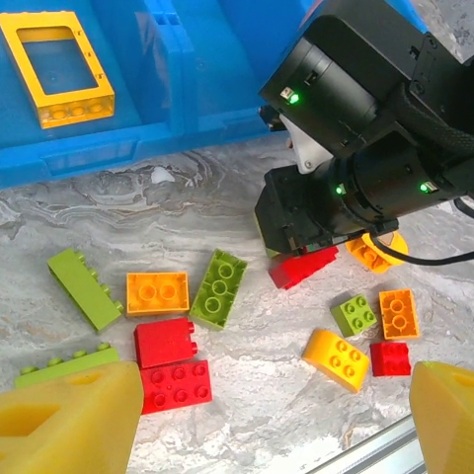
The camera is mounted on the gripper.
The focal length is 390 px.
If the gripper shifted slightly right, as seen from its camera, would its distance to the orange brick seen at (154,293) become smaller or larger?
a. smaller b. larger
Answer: b
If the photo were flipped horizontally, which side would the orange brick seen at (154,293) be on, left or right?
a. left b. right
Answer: b
